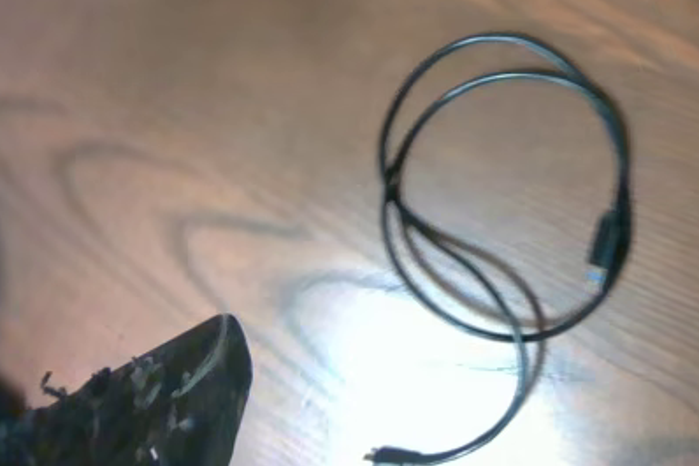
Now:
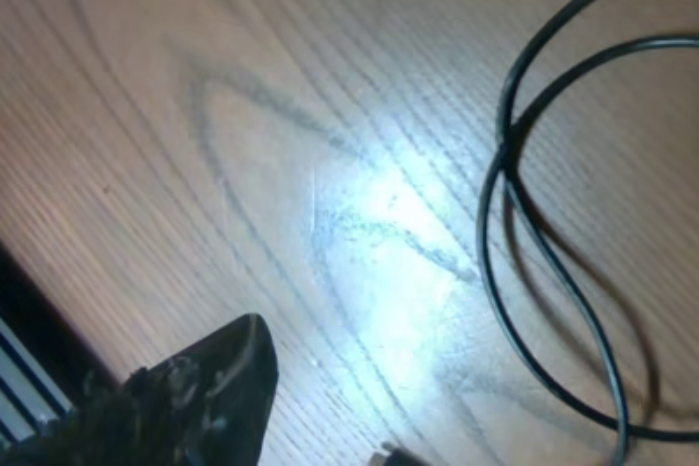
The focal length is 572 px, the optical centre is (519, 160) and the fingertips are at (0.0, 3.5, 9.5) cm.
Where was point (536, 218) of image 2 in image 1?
[426, 230]
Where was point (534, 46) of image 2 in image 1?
[387, 119]
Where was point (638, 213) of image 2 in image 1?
[484, 198]
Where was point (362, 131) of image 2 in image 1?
[299, 219]
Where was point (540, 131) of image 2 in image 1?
[407, 171]
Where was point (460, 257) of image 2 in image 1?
[385, 275]
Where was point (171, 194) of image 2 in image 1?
[170, 318]
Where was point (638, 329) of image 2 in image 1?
[511, 273]
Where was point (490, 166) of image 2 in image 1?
[381, 201]
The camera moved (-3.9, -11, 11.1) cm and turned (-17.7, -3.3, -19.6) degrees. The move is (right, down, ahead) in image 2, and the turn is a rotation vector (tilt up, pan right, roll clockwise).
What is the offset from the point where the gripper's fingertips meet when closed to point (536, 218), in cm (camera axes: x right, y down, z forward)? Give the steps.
Same point in image 1: (426, 230)
Lens distortion: small
Without the rotation = (426, 230) rotated by (17.7, 3.3, 19.6) degrees = (470, 25)
Parallax in y = 25 - 218 = -193 px
Pixels from centre = 25 - 160 = -135 px
Depth = (focal length × move down - pixels from centre × move ahead) / parallax = (572 × (-11) - (-135) × 11.1) / (-193) = (-6292 - (-1498.5)) / (-193) = -4793.5 / (-193) = 24.8 cm
Right of the camera = (x - centre x) × depth / focal length = (536 - 519) × 24.8 / 572 = 0.7 cm
Down from the camera = (y - centre y) × depth / focal length = (218 - 160) × 24.8 / 572 = 2.5 cm
Offset = (right, down, depth) - fingertips = (0.7, 2.5, 24.8) - (0.0, 3.5, 9.5) = (0.7, -1.0, 15.3) cm
Between the fingers? no
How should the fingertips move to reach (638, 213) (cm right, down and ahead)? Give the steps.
Same point in image 1: (484, 198)
Lens distortion: small
Without the rotation = (484, 198) rotated by (17.7, 3.3, 19.6) degrees = (536, 13)
Parallax in y = 13 - 213 = -200 px
Pixels from centre = 13 - 160 = -147 px
Depth = (focal length × move down - pixels from centre × move ahead) / parallax = (572 × (-11) - (-147) × 11.1) / (-200) = (-6292 - (-1631.7)) / (-200) = -4660.3 / (-200) = 23.3 cm
Right of the camera = (x - centre x) × depth / focal length = (638 - 519) × 23.3 / 572 = 4.8 cm
Down from the camera = (y - centre y) × depth / focal length = (213 - 160) × 23.3 / 572 = 2.2 cm
Offset = (right, down, depth) - fingertips = (4.8, 2.2, 23.3) - (0.0, 3.5, 9.5) = (4.8, -1.3, 13.8) cm
Between the fingers? no
